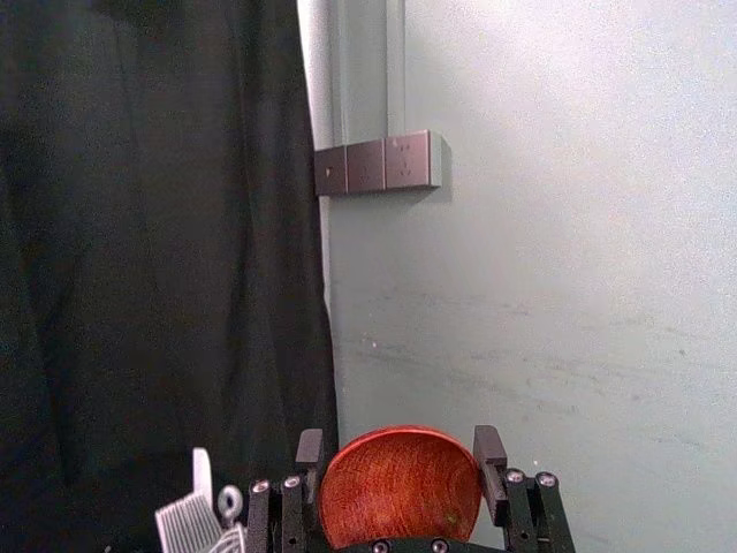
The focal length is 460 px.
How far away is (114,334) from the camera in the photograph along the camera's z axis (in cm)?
74.4

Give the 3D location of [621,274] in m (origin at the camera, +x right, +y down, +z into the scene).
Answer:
(0.336, -0.004, 0.597)

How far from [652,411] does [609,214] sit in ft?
0.873

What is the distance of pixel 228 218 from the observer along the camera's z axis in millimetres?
829

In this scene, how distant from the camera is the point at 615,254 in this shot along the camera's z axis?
600mm

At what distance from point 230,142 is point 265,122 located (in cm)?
7.6

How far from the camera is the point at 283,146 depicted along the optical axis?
2.801ft

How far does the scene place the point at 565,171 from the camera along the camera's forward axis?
625 millimetres

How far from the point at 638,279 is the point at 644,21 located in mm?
316

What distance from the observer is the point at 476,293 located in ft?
2.412

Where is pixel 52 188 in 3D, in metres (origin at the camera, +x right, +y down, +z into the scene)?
(-0.462, -0.131, 0.658)

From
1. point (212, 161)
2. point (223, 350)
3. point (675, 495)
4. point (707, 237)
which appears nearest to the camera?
point (707, 237)

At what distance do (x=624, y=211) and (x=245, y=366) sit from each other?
700mm

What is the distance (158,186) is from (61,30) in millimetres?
245

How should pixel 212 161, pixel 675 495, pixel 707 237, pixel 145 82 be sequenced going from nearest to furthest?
pixel 707 237
pixel 675 495
pixel 145 82
pixel 212 161

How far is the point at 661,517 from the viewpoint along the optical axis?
0.599 meters

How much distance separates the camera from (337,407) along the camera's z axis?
0.973 m

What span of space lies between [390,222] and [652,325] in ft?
1.437

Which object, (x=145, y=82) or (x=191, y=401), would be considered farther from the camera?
(x=191, y=401)

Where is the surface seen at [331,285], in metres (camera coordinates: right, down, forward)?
(-0.076, 0.015, 0.945)

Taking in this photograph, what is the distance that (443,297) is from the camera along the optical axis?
0.776 m

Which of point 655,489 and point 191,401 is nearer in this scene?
point 655,489

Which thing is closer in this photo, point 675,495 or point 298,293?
point 675,495
